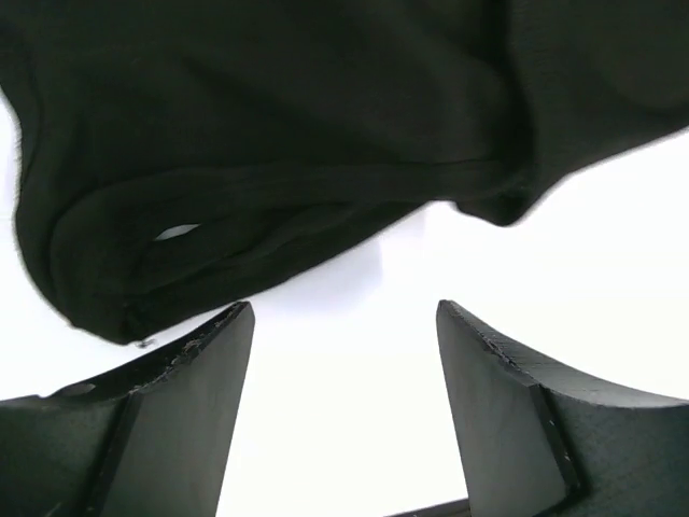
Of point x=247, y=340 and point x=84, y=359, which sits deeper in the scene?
point x=84, y=359
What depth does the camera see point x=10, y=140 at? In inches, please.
5.9 inches
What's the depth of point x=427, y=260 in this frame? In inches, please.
7.3 inches
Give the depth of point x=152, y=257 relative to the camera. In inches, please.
6.5 inches
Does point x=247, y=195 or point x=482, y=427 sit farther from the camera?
point x=247, y=195
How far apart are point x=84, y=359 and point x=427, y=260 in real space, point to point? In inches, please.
6.0 inches
